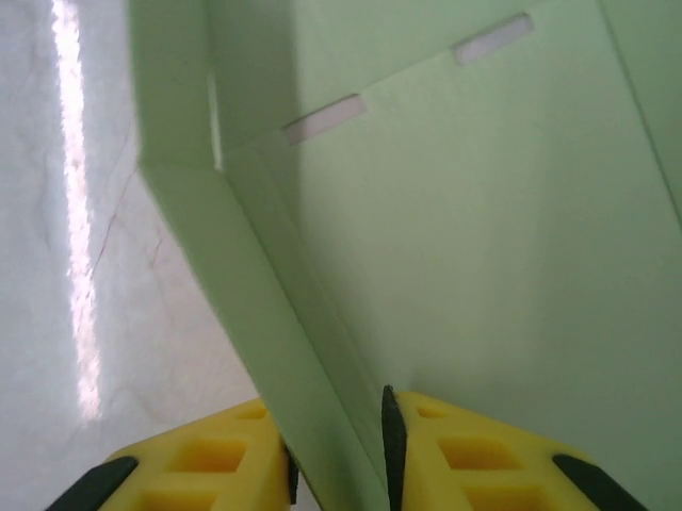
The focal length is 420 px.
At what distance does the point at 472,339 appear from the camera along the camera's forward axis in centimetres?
10.7

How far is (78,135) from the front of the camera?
0.322 ft

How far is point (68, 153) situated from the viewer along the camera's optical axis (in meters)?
0.098

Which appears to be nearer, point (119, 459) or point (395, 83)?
point (119, 459)

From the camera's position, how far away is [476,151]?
0.330 ft

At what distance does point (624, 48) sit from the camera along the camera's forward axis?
0.099 m

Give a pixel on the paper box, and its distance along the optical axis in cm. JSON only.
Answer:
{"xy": [480, 245], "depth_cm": 10.5}

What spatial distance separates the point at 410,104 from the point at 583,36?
4.4cm

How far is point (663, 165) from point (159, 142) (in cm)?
11.7

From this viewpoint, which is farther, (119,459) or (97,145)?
(97,145)

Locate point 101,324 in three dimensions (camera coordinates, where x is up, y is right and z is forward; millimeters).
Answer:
(-17, -58, 103)

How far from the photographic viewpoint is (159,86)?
8.0 cm

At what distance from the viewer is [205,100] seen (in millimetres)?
98

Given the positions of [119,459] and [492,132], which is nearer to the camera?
[119,459]

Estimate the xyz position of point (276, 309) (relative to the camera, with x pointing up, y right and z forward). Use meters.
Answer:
(-0.012, -0.014, 0.095)

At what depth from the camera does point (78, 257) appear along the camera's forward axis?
0.101 metres

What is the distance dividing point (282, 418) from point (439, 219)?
60mm

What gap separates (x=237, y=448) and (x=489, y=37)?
0.102 m
